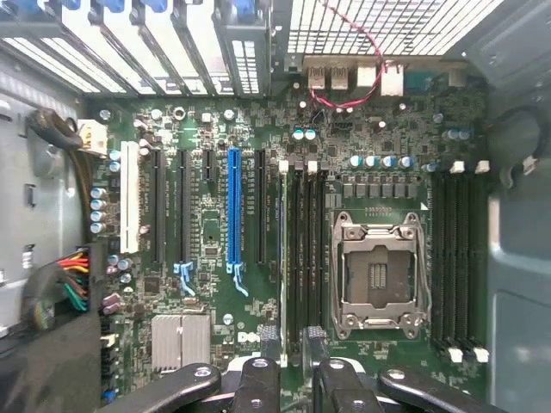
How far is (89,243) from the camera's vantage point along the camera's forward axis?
0.898 ft

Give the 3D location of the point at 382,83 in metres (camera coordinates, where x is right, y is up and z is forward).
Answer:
(0.079, 0.093, 0.247)

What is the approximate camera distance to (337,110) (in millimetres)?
264

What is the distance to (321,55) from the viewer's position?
0.791ft

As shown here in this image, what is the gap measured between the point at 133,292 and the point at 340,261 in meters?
0.169

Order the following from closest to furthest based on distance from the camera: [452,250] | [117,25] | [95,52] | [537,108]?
[117,25]
[95,52]
[537,108]
[452,250]

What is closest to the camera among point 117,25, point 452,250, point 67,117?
point 117,25

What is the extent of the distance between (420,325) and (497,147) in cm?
15.5

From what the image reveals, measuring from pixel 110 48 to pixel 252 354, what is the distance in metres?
0.237

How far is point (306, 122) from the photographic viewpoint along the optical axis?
27.6 cm

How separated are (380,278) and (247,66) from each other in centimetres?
18.8

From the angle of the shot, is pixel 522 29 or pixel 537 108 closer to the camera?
pixel 522 29

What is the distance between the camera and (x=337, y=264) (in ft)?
0.896

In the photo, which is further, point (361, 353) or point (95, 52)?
point (361, 353)

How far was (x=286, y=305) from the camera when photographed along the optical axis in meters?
0.270

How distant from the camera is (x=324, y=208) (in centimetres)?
27.0

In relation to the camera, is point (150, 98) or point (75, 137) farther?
point (150, 98)

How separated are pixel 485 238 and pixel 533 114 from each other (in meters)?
0.102

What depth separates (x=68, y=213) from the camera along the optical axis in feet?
0.831

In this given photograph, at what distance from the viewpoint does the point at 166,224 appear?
27.3 centimetres

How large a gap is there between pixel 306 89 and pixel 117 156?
0.523 feet

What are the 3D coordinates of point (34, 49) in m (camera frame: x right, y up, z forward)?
(-0.136, 0.091, 0.190)

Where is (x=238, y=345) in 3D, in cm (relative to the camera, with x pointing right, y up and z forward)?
(-2.9, -10.9, 27.4)
